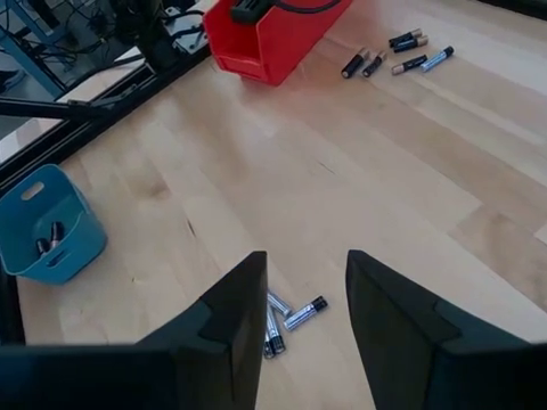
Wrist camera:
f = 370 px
(1) the spot at pixel (x=460, y=197) further than 20 centimetres from cam
Return a boolean.
Solution: True
(2) How far away from the viewer does the spot at pixel (x=546, y=93) sit? No need to be exact. Say it as you would aloud.
Solution: Thirty-eight centimetres
(3) Depth estimate for the spot at pixel (x=300, y=280), please. No need to be exact. Say it as you would aloud.
Solution: Thirty-six centimetres
(4) depth of the spot at pixel (x=130, y=119) relative to the spot at pixel (x=195, y=232), how much more
No need to be exact. Say it as you would aloud.
Solution: Seventeen centimetres
(5) Between the spot at pixel (x=256, y=346) and the spot at pixel (x=250, y=138), which is at greater depth?
Solution: The spot at pixel (x=250, y=138)
(6) Using depth, how far is the spot at pixel (x=130, y=119) from the spot at pixel (x=460, y=197)? No need to be exact. Say it as you would aloud.
Solution: Fifty centimetres
